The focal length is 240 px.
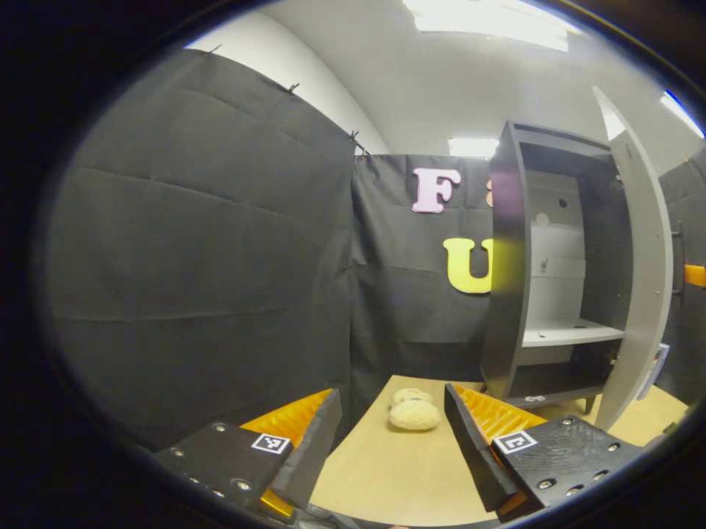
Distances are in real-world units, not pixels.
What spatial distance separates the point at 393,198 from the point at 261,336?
1.023 m

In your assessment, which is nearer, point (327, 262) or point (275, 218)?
point (275, 218)

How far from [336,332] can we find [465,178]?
3.979ft

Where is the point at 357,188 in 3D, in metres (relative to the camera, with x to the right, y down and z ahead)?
(0.016, -0.485, 1.260)

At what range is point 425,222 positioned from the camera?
1.182m

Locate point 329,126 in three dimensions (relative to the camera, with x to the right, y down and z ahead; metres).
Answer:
(-0.162, -0.856, 1.079)

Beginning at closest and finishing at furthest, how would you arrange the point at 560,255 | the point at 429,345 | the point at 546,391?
the point at 546,391 → the point at 560,255 → the point at 429,345

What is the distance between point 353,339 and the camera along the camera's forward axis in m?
1.100

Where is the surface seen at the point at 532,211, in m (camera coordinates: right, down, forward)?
(0.612, -0.215, 0.622)

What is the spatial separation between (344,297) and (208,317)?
0.695 m

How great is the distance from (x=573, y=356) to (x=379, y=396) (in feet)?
2.408

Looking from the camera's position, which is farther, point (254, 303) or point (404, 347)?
point (404, 347)

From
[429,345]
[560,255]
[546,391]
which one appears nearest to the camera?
[546,391]

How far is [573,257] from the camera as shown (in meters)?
0.547

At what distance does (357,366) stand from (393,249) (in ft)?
2.279

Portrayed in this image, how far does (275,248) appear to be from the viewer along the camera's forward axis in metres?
0.798

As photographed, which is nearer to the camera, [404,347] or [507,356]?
[507,356]

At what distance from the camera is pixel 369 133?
2.338 meters

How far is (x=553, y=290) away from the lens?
1.876 ft

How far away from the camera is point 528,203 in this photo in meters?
0.397

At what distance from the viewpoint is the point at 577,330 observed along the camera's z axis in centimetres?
38.3

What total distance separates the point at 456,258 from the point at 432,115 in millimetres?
2293

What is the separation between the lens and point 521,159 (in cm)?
40.9
